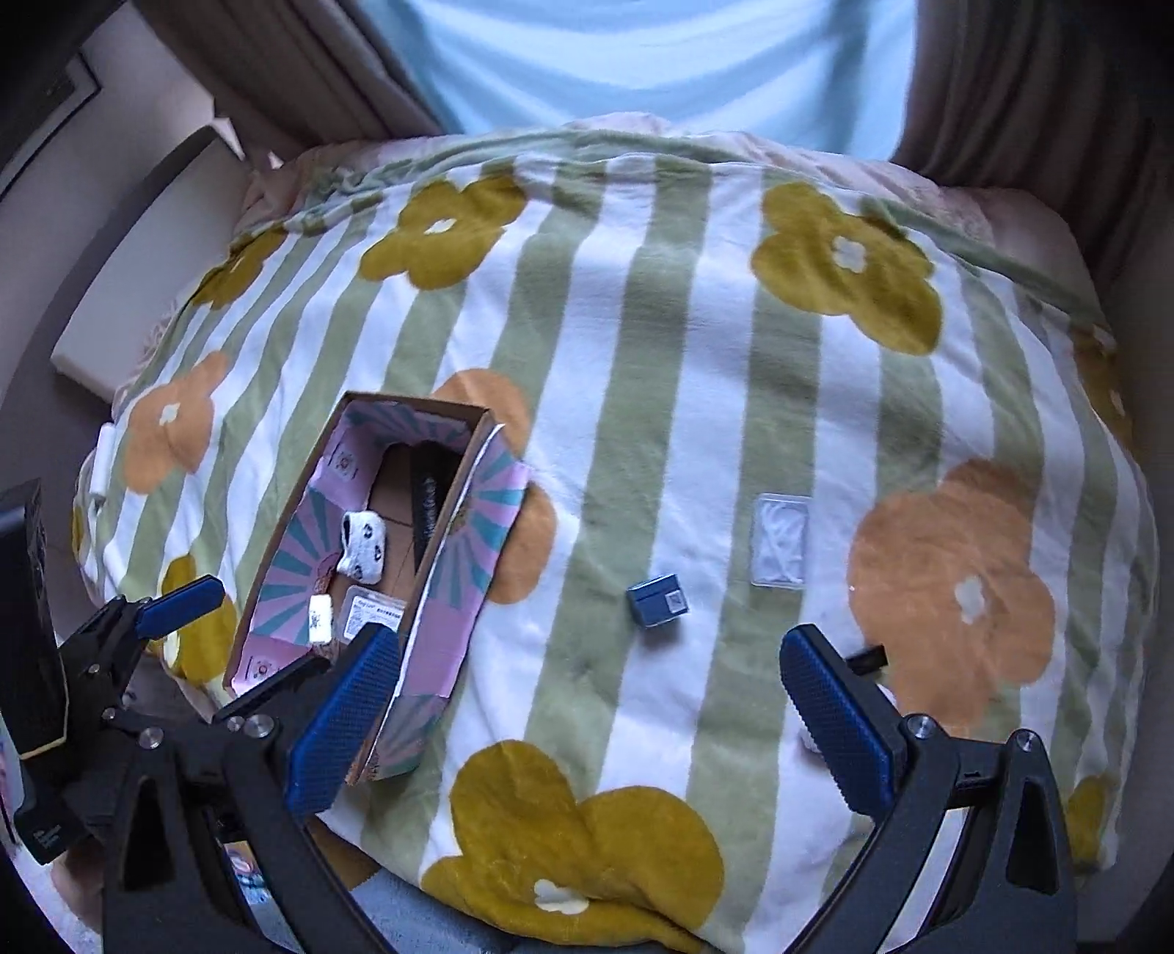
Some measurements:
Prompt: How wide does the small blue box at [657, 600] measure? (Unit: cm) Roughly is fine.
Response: About 4cm.

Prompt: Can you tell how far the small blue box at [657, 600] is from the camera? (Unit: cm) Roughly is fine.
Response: About 34cm.

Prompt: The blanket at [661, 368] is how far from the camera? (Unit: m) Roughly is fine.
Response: About 0.43m.

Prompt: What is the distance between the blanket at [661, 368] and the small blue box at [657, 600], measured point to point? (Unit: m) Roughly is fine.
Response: About 0.23m.

